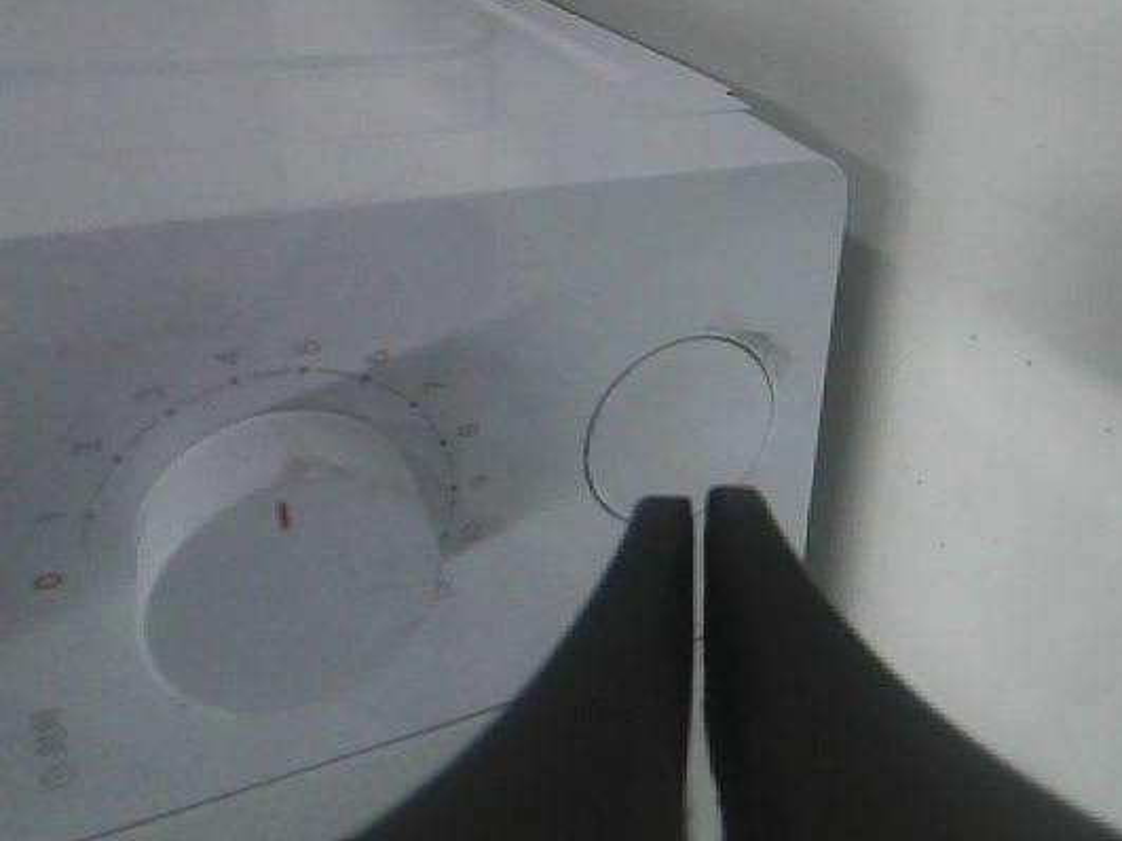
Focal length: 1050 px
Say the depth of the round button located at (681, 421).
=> 6.6 inches
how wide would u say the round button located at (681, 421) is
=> 1.3 inches
